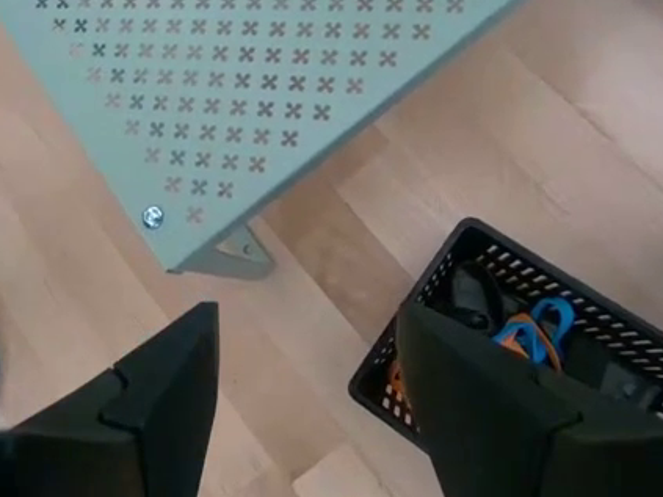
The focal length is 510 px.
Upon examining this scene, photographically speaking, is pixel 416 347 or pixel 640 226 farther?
pixel 640 226

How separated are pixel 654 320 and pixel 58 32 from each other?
1.142 ft

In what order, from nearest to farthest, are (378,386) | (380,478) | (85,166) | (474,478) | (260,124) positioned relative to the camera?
(474,478) → (260,124) → (378,386) → (380,478) → (85,166)

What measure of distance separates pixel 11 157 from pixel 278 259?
0.222 meters

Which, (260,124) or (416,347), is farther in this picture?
(260,124)

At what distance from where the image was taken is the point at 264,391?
1.067 ft

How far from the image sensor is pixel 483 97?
13.05 inches

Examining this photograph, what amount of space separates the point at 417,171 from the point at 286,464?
0.202 metres

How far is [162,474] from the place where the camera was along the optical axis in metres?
0.064

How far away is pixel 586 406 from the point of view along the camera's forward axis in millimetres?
69

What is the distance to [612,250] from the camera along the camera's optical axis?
1.041 ft

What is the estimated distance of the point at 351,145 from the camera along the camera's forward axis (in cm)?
33.6

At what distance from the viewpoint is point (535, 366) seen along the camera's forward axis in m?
0.081

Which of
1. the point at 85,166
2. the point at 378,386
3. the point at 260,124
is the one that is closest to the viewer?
the point at 260,124

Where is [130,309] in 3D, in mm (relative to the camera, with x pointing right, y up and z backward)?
(-139, -42, -338)

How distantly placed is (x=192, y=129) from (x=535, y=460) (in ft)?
0.577

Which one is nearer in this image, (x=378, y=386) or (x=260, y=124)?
(x=260, y=124)

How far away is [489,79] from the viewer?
13.08 inches

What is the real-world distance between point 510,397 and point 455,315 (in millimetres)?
224

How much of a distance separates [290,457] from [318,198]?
0.165m

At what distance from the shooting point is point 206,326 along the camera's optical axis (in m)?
0.089

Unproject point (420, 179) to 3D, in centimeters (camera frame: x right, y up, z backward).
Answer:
(5.5, 4.4, -33.0)

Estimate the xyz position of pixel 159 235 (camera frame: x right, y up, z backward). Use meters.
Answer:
(-0.070, 0.005, -0.199)
